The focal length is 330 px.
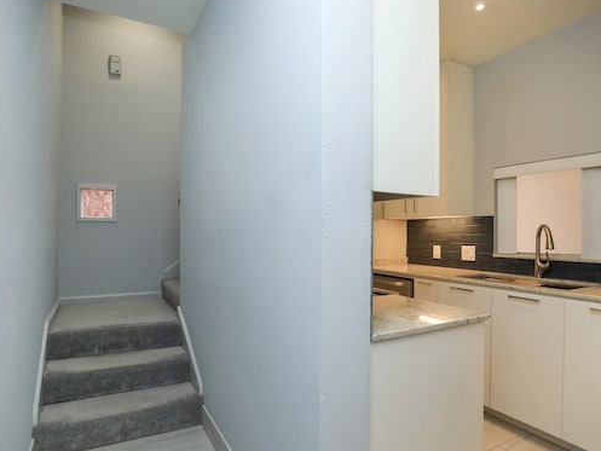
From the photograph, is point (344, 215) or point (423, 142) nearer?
point (344, 215)

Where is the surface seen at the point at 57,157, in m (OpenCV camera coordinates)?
(-2.19, -0.61, 2.83)

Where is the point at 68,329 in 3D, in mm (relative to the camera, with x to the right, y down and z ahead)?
(-1694, 758, 2263)

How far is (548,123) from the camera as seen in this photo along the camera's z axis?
267cm

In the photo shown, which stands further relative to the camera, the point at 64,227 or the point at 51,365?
the point at 64,227

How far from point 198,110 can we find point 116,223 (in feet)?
6.48

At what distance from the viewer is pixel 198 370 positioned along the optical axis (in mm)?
2215

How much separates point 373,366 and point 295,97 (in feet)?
3.25

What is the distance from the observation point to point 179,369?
2354 millimetres

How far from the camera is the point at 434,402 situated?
1.31 m

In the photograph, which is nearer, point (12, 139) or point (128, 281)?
point (12, 139)

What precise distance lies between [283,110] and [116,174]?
289 cm

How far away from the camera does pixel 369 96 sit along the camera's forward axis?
117 cm

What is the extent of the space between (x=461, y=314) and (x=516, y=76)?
232 centimetres

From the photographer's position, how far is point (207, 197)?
79.4 inches

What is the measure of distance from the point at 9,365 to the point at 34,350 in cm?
67

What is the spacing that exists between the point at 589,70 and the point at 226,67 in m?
2.46

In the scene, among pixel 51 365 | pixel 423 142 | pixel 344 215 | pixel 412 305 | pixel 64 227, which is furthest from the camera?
pixel 64 227

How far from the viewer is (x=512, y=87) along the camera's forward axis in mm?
2874

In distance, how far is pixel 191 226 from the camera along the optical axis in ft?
7.61

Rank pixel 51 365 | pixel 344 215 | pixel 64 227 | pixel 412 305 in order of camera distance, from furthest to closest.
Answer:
pixel 64 227, pixel 51 365, pixel 412 305, pixel 344 215

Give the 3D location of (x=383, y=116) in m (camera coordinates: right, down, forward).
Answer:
(0.29, -0.39, 1.24)

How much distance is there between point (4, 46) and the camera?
1244mm
